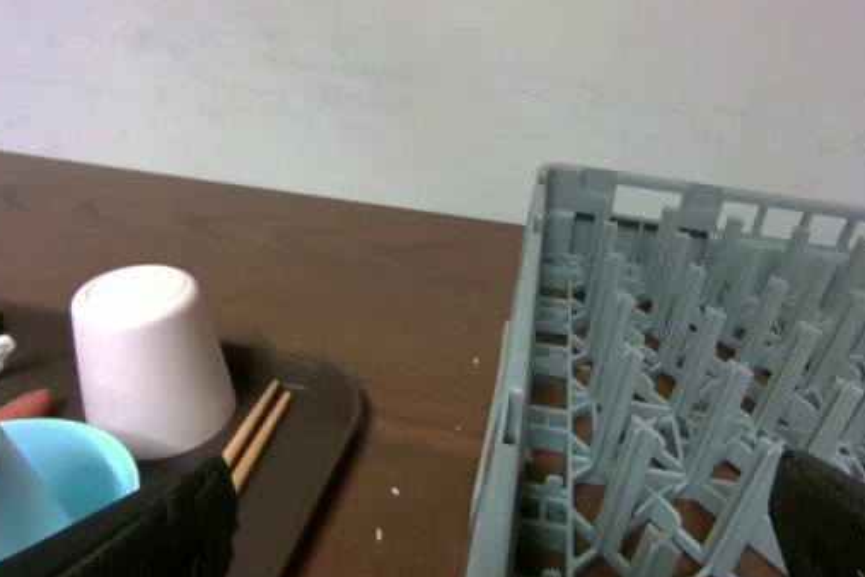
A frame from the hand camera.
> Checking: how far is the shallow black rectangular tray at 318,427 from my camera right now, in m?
0.324 m
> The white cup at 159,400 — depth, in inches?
10.9 in
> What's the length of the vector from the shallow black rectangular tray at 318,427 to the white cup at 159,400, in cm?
8.4 cm
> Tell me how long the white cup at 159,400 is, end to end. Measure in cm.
10.0 cm
